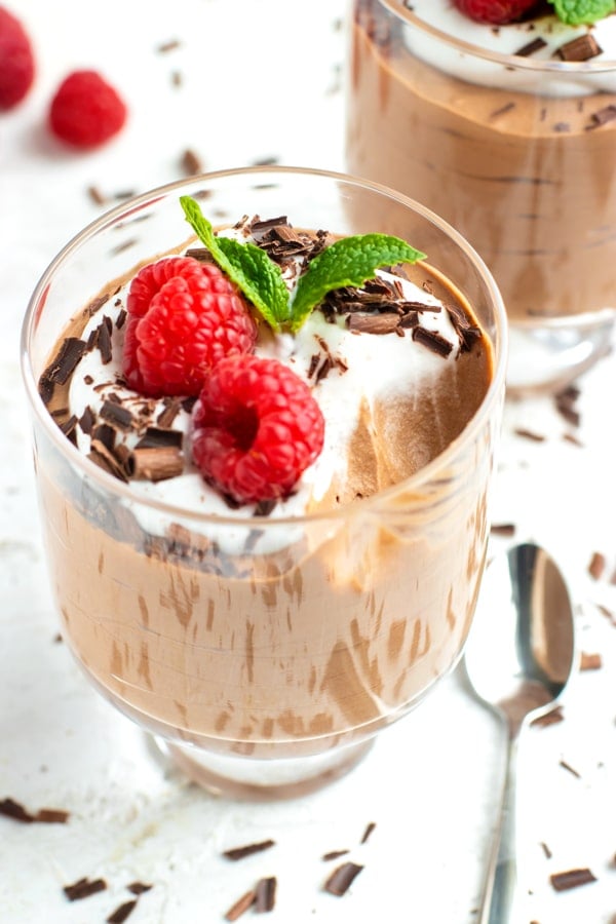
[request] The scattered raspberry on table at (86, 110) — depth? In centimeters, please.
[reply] 50.9 cm.
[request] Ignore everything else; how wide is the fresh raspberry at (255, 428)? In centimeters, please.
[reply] 2.0 cm.
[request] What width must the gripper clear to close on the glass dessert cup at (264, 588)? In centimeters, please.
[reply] 7.2 cm.
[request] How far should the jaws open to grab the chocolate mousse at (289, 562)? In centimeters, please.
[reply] 8.4 cm.
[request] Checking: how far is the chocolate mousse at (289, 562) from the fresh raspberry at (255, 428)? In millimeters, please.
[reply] 22 mm.
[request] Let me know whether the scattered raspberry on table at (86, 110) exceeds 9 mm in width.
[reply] Yes.
